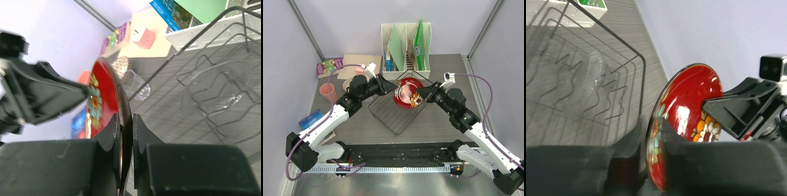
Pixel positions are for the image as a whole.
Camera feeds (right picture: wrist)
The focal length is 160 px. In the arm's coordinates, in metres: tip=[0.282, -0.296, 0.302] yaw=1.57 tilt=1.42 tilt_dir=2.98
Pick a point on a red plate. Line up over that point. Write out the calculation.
Red plate: pixel (689, 98)
Going straight down, the gripper lands at: (651, 118)
Error right in the picture ≈ 0.058 m
Error up in the picture ≈ 0.041 m
Picture right, in the arm's axes = (cos(yaw), sin(yaw)) = (cos(1.57), sin(1.57)) = (0.001, 1.000)
Picture up, in the arm's axes = (-sin(yaw), cos(yaw)) = (-1.000, 0.001)
Move = error right * picture right + error up * picture up = 0.058 * (0.001, 1.000) + 0.041 * (-1.000, 0.001) = (-0.041, 0.058) m
Goal = tip + move = (0.282, -0.296) + (-0.041, 0.058) = (0.241, -0.238) m
Length of the move = sqrt((-0.041)^2 + 0.058^2) = 0.071 m
Already lined up (within 0.02 m)? 0.071 >= 0.02, so no
